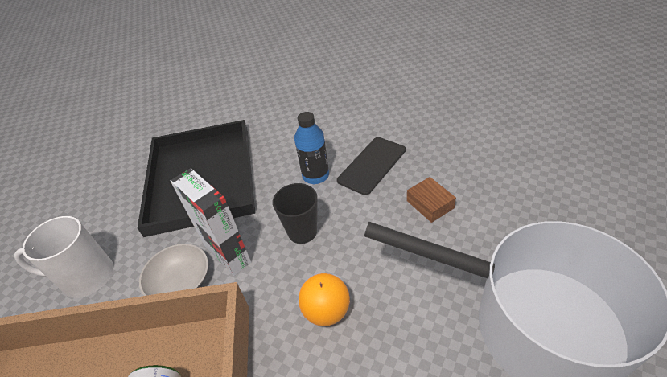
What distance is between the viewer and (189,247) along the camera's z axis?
0.731m

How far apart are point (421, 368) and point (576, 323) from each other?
23.0 cm

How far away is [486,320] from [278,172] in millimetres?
490

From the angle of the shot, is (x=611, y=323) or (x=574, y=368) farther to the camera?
(x=611, y=323)

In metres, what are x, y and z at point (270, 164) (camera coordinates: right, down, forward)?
(-0.132, -0.051, 0.896)

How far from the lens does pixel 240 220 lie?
0.794 metres

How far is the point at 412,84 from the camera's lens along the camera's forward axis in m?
1.054

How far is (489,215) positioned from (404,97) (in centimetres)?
39.4

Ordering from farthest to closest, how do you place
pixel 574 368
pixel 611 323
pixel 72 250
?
pixel 72 250
pixel 611 323
pixel 574 368

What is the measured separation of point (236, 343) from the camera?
22.07 inches

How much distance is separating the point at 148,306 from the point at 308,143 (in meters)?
0.370

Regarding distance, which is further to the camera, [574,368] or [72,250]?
[72,250]

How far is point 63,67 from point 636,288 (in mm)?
1501

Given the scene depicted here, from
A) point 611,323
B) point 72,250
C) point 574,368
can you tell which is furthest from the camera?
point 72,250

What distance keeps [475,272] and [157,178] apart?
666 mm

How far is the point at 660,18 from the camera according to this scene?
115.9 cm

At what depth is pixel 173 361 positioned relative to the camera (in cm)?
61.4

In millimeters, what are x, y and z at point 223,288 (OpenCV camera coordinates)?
(-157, 143, 607)

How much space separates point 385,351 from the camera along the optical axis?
1.960 feet

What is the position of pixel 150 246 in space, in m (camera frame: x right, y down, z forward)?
(-0.333, 0.105, 0.772)

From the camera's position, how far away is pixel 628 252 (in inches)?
21.48

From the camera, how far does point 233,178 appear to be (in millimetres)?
873
